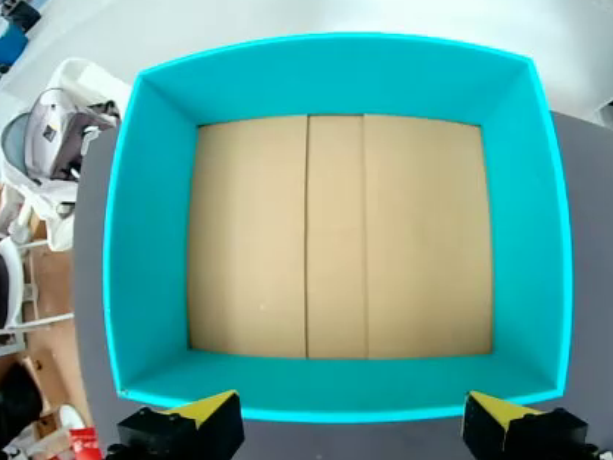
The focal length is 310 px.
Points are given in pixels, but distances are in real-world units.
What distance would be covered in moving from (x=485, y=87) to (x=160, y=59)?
56.5cm

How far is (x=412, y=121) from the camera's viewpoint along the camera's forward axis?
0.341 meters

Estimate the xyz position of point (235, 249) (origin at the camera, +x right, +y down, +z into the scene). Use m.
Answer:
(-0.080, 0.020, 0.347)

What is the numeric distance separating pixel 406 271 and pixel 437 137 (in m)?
0.164

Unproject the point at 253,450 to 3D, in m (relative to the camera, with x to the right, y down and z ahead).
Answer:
(-0.077, 0.268, 0.313)

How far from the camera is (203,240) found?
1.167 ft

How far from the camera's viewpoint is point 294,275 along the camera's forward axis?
332mm

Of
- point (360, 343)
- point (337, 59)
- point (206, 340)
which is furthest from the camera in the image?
point (206, 340)

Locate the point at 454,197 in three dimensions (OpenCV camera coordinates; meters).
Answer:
(0.165, -0.041, 0.322)

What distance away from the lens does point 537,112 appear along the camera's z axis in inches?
7.86

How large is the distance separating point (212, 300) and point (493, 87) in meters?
0.383

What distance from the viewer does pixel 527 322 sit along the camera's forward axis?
0.222 metres

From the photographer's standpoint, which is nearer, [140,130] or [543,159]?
[543,159]

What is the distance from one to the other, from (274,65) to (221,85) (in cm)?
6.4

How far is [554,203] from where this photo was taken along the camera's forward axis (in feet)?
0.613

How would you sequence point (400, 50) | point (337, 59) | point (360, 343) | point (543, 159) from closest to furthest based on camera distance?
point (543, 159) → point (400, 50) → point (337, 59) → point (360, 343)

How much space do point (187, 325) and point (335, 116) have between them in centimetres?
30.3

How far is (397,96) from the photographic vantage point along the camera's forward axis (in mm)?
305

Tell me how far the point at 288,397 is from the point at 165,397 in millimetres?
100

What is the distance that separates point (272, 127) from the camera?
36.3cm

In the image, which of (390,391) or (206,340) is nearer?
(390,391)

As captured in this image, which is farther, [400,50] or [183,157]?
[183,157]

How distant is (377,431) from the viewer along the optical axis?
297 millimetres
